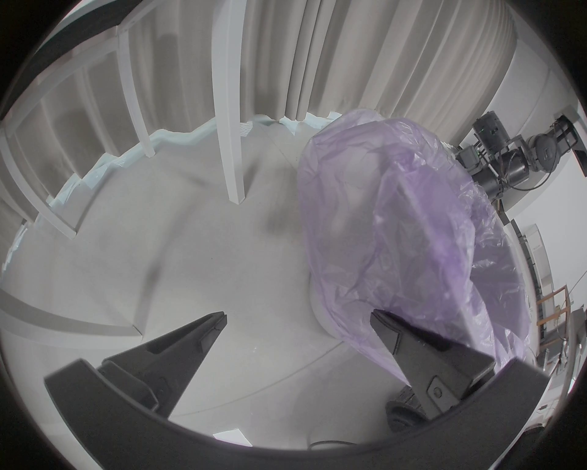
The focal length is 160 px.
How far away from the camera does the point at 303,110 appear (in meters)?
0.494

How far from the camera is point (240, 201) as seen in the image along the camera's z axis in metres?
0.324

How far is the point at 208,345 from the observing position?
2.81 inches

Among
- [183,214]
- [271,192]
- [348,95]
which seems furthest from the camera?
[348,95]

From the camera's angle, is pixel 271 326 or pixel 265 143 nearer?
pixel 271 326

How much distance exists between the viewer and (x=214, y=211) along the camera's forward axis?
30.9 centimetres

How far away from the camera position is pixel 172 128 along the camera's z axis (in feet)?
1.236

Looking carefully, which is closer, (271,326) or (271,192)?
(271,326)

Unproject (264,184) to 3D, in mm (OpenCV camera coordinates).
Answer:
(-70, -124, 371)

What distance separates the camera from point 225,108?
0.517 feet

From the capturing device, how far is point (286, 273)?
27.9 cm

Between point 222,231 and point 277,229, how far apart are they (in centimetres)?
10.9

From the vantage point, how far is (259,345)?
0.702 feet

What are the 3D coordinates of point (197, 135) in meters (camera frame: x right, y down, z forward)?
(-0.330, -0.349, 0.437)

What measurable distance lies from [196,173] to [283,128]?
384 millimetres

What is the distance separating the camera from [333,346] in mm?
231

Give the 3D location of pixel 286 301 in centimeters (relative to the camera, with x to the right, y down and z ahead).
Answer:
(-1.1, 11.0, 25.5)

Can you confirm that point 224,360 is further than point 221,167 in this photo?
No

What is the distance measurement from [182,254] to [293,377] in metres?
0.285

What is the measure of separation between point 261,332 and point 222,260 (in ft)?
0.458

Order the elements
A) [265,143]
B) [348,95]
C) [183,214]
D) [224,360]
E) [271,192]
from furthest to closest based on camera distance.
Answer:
[348,95], [265,143], [271,192], [183,214], [224,360]

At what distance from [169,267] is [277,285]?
7.92 inches

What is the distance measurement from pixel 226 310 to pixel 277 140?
514 mm
